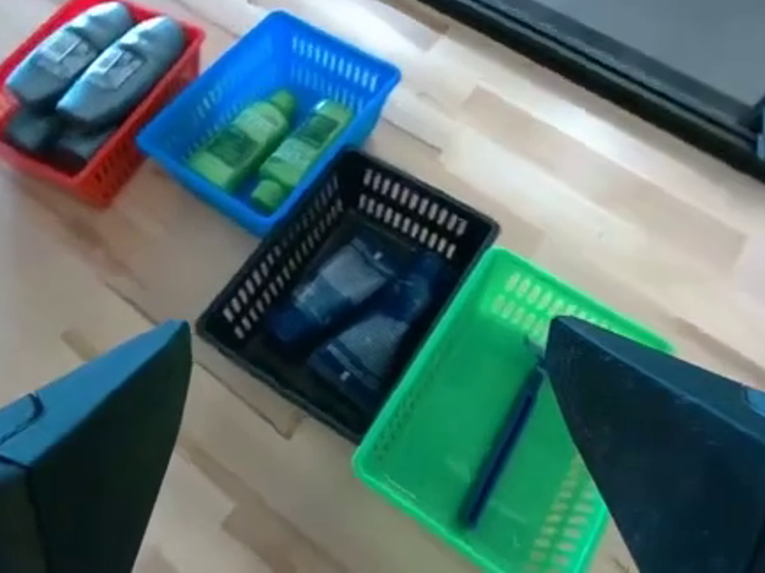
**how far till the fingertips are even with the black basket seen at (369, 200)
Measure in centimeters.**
28.5 centimeters.

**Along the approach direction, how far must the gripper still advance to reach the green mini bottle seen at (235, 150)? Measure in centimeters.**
It's 30.4 centimeters.

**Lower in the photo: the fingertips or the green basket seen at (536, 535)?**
In the photo, the green basket seen at (536, 535) appears lower than the fingertips.

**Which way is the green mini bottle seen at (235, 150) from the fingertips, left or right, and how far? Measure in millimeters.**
Just about 76 millimeters to the left.

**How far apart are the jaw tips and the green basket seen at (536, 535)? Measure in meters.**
It measures 0.265 meters.

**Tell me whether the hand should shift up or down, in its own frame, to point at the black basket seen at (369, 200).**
The gripper should go down.

